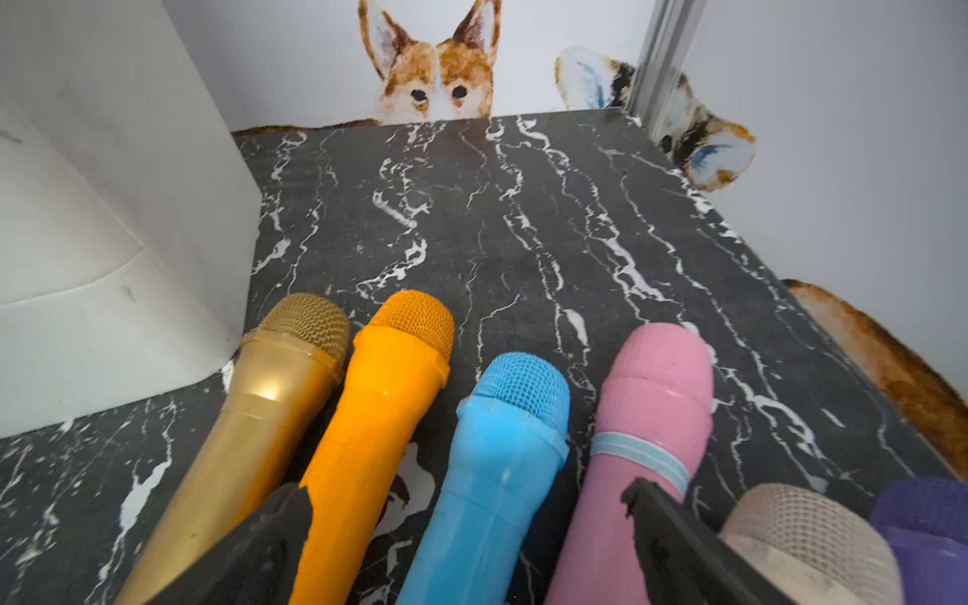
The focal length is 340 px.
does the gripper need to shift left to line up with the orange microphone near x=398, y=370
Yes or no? yes
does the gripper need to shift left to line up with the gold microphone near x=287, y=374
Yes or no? yes
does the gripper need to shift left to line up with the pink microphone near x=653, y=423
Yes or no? no
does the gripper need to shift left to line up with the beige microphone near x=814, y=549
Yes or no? no
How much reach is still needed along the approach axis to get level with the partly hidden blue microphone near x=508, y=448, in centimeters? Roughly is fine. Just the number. 3
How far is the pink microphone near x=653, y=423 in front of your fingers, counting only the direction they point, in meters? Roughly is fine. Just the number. 0.04
